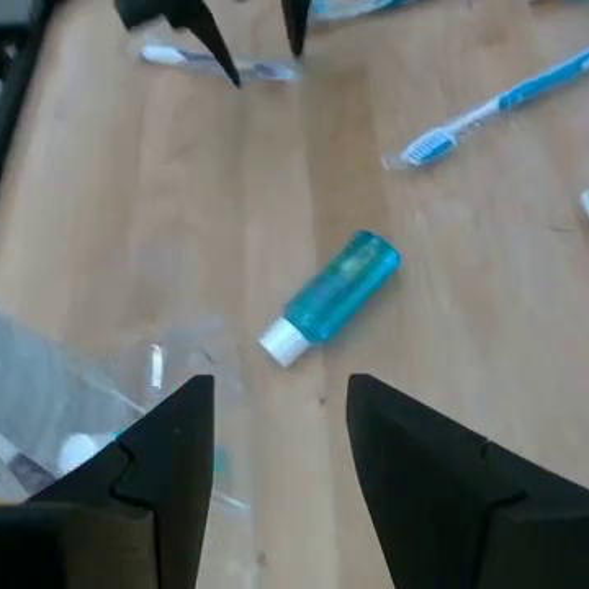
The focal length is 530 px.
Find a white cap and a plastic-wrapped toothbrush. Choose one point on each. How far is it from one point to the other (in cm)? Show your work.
White cap: at (283, 341), depth ≈ 29.1 cm
Plastic-wrapped toothbrush: at (164, 54), depth ≈ 49.3 cm
Difference across the image ≈ 26.7 cm
Depth difference = 49.3 − 29.1 = 20.2 cm
Total distance = √(difference across the image² + depth difference²) = √(26.7² + 20.2²) = 33.5 cm
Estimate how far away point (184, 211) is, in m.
0.394
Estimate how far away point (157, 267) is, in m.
0.377
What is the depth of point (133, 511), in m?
0.057
